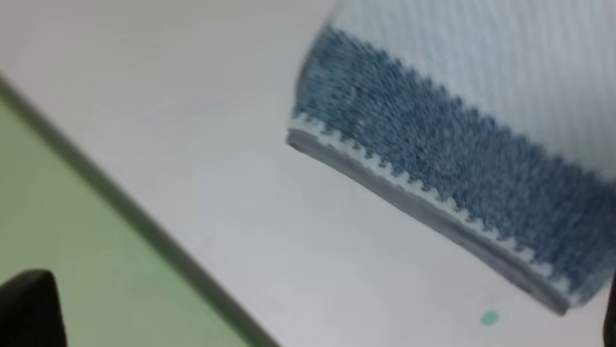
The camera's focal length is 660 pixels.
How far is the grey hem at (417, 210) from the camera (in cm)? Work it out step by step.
True size ≈ 14.6 cm
Opposite edges: (289, 129), (569, 305)
Size in the image = √((569 - 289)² + (305 - 129)²) = 331 px
Depth = focal length × true size / size in the image = 660 × 14.6 / 331 = 29.1 cm
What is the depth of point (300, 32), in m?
0.360
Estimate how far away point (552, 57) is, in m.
0.293
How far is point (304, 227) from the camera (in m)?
0.351
